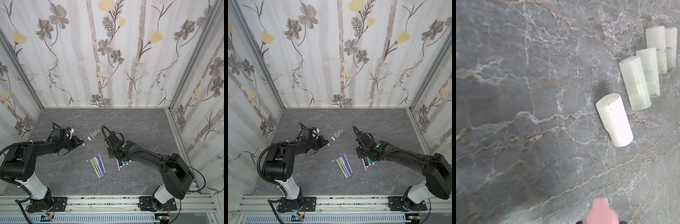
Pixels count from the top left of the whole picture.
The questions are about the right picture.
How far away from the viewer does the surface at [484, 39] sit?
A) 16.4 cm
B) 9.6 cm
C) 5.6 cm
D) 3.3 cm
B
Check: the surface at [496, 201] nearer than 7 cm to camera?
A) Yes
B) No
B
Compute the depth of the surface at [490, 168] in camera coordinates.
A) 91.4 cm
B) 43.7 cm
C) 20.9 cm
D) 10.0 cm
D
